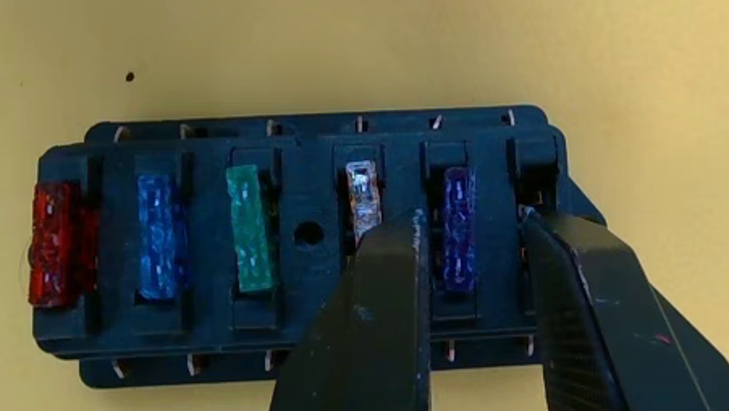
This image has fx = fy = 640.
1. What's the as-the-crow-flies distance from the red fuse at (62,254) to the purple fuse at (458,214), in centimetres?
approx 6.4cm
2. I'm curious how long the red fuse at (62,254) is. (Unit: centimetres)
Around 2.0cm long.
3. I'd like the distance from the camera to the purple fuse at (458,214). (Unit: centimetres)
Roughly 10.7cm from the viewpoint.
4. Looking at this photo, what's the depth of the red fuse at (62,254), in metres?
0.100m.
